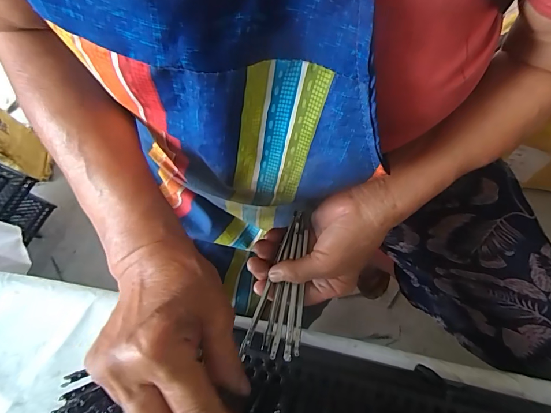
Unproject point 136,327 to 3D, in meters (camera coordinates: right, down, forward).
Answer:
(-0.074, 0.066, 0.204)

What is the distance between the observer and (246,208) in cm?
37.6

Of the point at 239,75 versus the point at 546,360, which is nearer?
the point at 239,75

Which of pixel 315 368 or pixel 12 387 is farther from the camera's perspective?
pixel 12 387

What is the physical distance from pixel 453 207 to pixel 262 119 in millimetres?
256

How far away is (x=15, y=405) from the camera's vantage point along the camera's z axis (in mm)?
426

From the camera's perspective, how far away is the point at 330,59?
0.188 m

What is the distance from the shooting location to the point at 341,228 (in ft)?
0.950

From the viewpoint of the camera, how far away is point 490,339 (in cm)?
37.6

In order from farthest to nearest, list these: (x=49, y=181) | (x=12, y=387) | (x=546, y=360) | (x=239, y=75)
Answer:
1. (x=49, y=181)
2. (x=12, y=387)
3. (x=546, y=360)
4. (x=239, y=75)

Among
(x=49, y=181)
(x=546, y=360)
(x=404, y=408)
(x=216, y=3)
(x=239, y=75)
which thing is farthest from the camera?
(x=49, y=181)

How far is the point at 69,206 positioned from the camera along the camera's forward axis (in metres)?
1.144

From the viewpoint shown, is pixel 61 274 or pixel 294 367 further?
pixel 61 274

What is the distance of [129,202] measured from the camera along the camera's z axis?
259mm

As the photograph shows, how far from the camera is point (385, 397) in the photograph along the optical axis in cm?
28.8

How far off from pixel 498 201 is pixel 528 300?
109mm

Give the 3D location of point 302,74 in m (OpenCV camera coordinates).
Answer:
(0.017, -0.076, 0.201)

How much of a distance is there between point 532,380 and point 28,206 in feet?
3.859

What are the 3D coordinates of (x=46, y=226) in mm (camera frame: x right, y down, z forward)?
(-645, 56, 1107)

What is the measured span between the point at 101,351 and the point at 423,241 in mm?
331

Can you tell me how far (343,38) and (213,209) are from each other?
0.277 meters

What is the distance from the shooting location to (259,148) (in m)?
0.260

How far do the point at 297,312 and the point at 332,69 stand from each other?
212 mm
